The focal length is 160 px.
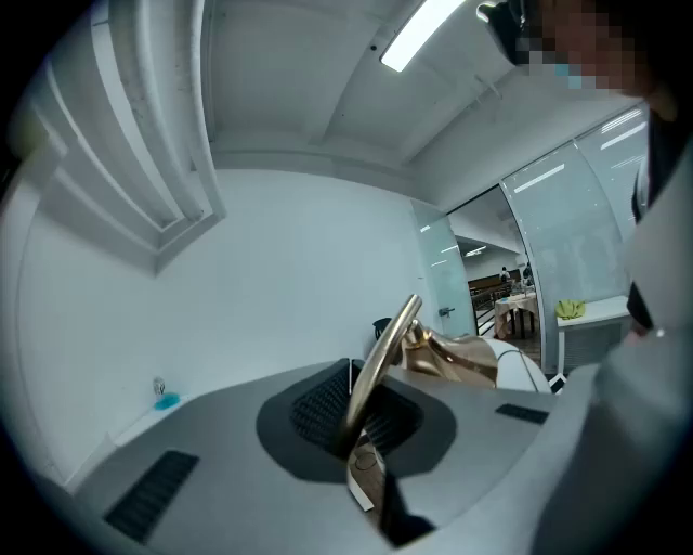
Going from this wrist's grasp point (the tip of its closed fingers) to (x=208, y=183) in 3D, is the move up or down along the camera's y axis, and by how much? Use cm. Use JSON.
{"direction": "up", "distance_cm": 57.4}

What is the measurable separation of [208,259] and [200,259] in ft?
0.18

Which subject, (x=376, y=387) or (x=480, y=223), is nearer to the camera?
(x=376, y=387)

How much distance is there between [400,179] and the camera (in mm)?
2270

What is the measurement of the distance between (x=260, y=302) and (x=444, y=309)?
1.75m

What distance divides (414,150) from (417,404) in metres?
3.00

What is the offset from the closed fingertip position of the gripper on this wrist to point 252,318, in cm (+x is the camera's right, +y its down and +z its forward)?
(-62.3, 21.0, 85.1)

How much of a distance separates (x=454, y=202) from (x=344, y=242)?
187.0 centimetres

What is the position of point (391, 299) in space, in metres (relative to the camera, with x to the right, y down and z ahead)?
(0.402, 0.201, 1.453)

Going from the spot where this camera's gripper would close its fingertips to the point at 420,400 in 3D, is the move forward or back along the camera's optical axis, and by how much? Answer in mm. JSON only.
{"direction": "back", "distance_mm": 49}

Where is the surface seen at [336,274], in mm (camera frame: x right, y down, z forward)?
(-88, -23, 1278)

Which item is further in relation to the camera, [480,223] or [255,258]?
[480,223]

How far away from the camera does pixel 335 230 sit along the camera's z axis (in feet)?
4.47

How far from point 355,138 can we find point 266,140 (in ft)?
4.13

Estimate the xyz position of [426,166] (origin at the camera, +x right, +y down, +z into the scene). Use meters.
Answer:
(1.314, -1.863, 2.262)

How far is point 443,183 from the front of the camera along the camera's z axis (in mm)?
2087

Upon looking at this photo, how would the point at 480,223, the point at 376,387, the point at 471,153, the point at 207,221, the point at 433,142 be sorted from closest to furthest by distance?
1. the point at 376,387
2. the point at 207,221
3. the point at 471,153
4. the point at 433,142
5. the point at 480,223

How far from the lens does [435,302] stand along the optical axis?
1.70m

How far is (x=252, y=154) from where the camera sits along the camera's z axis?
1334 mm

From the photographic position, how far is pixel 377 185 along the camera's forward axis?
1.99 m

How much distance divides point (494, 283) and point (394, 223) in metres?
5.56

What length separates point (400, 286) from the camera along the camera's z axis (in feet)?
5.02

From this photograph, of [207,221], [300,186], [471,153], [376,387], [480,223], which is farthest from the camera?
[480,223]

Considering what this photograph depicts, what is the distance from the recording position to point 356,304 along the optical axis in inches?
51.08

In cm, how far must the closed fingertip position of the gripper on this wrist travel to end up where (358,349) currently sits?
122.4

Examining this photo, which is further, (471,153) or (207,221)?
(471,153)

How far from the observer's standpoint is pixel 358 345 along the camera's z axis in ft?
4.03
